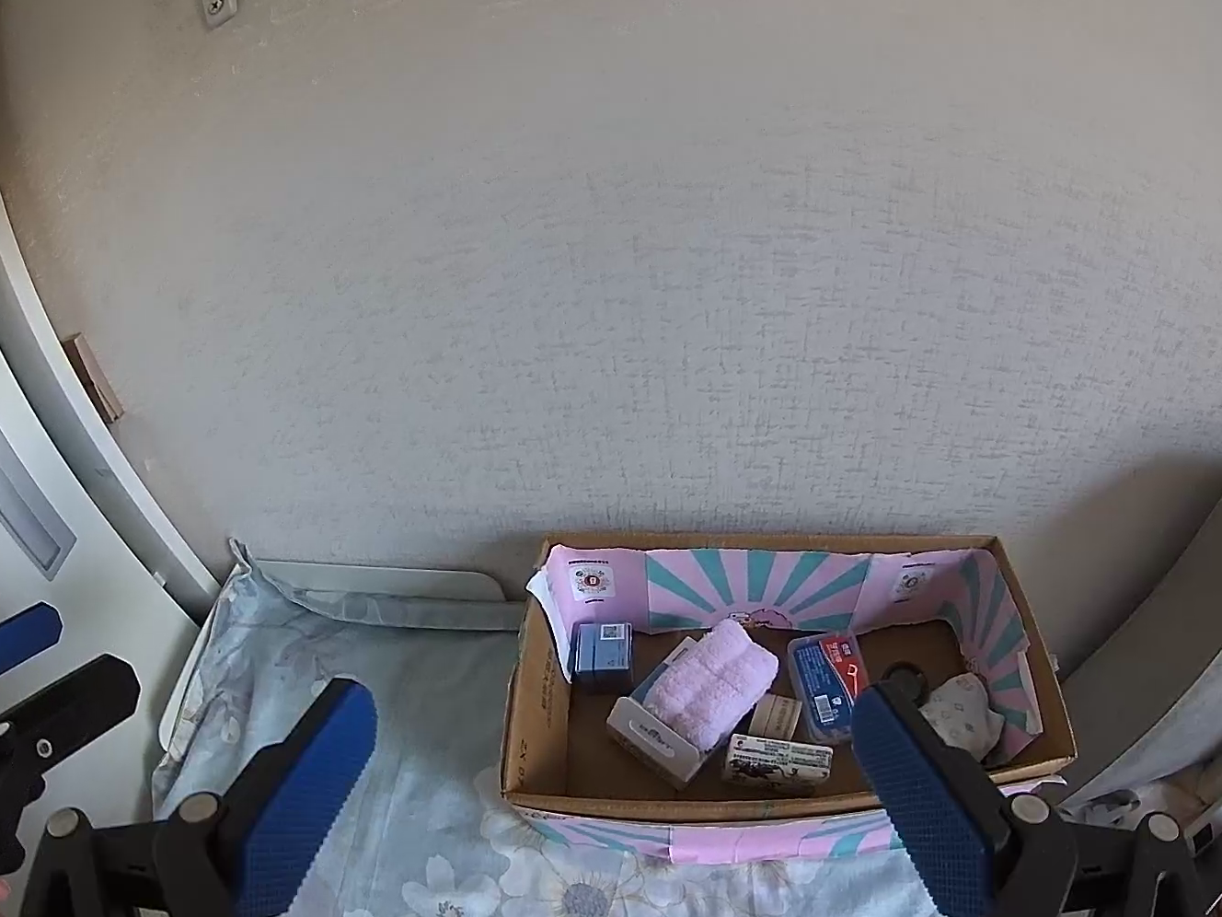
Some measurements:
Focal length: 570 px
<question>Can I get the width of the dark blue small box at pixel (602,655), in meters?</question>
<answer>about 0.041m</answer>
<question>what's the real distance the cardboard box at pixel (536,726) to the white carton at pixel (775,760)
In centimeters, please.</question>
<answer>about 13.5cm</answer>
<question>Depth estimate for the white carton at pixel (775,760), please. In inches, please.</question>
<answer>about 11.4in</answer>
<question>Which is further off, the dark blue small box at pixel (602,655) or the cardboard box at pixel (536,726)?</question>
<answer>the dark blue small box</answer>
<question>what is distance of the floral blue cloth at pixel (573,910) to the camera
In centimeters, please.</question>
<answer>about 28.8cm</answer>
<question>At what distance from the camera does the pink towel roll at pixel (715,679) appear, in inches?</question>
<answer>about 12.6in</answer>
